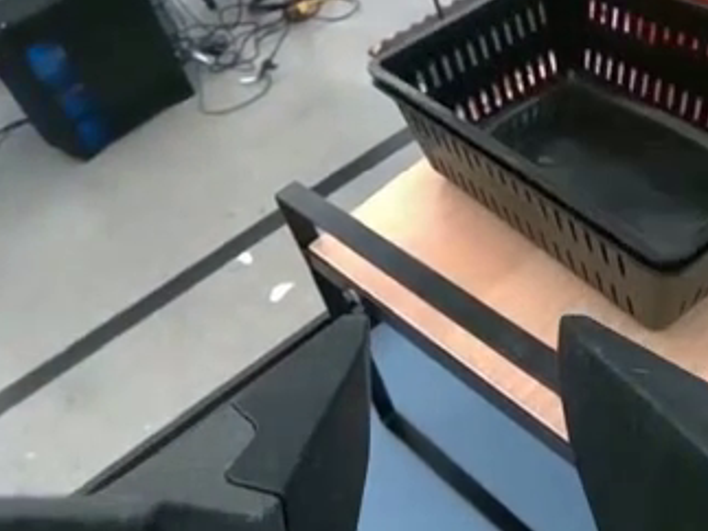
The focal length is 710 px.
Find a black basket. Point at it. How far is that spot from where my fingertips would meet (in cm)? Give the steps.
Where the fingertips would meet: pixel (470, 346), depth: about 11.0 cm
Black basket: pixel (641, 150), depth: about 30.6 cm
Ahead = object depth - fingertip depth = 30.6 - 11.0 = 19.6 cm
Right of the fingertips: about 9.2 cm
Down from the fingertips: about -5.0 cm
Distance = sqrt(ahead^2 + right^2 + down^2) = sqrt(19.6^2 + 9.2^2 + (-5.0)^2) = 22.2 cm
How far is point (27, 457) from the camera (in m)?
1.566
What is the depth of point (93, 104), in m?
2.323
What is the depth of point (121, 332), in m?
1.782
